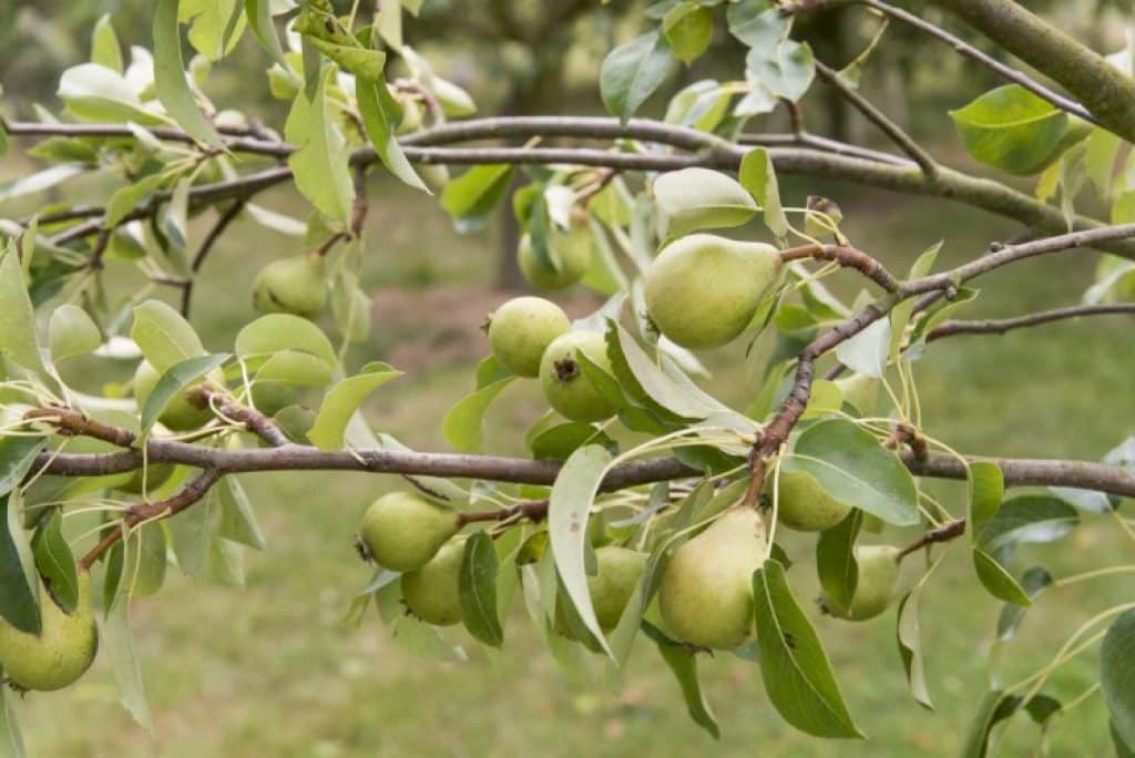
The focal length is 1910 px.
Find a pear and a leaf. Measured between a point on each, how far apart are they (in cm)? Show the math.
Pear: at (715, 582), depth ≈ 67.2 cm
Leaf: at (575, 526), depth ≈ 65.7 cm
Offset in the image plane ≈ 5.4 cm
Depth offset = 67.2 − 65.7 = 1.5 cm
Straight-line distance = √(offset in the image plane² + depth offset²) = √(5.4² + 1.5²) = 5.6 cm
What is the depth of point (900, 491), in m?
0.674
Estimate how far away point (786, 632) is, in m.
0.654
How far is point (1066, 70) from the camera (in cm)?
80.2
